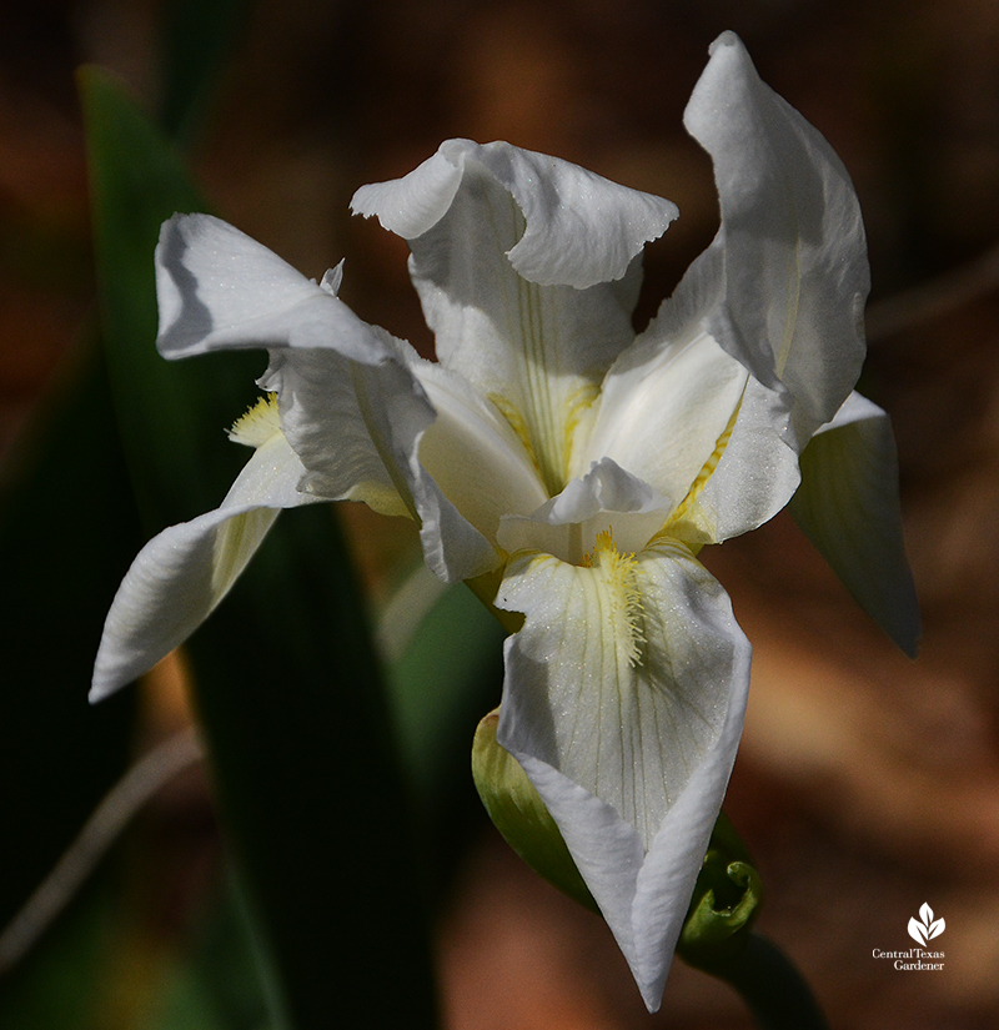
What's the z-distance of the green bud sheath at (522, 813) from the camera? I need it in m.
0.178 m.
